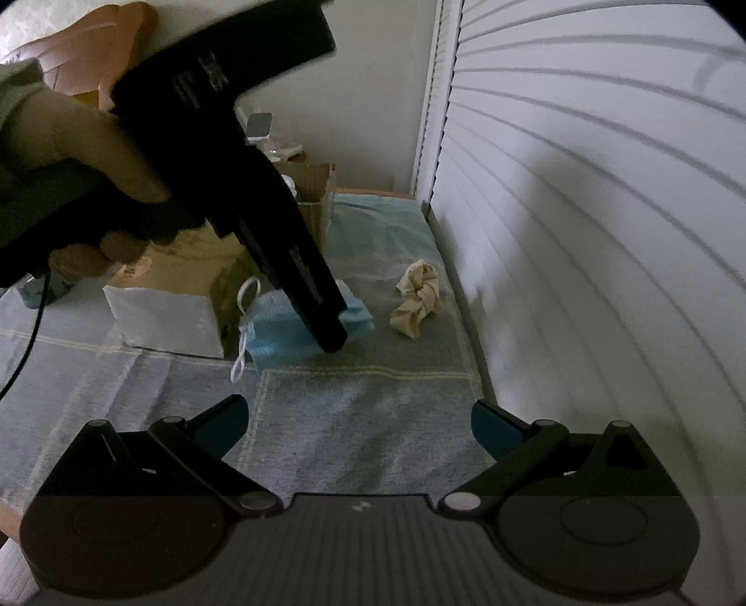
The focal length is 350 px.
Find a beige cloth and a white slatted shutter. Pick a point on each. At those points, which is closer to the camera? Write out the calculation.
Beige cloth: pixel (418, 285), depth ~ 27.5 cm
White slatted shutter: pixel (589, 194), depth ~ 14.0 cm
Compare the depths: 14.0 < 27.5
Answer: white slatted shutter
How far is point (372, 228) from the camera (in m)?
0.411
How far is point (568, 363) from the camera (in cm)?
15.7
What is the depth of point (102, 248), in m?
0.117
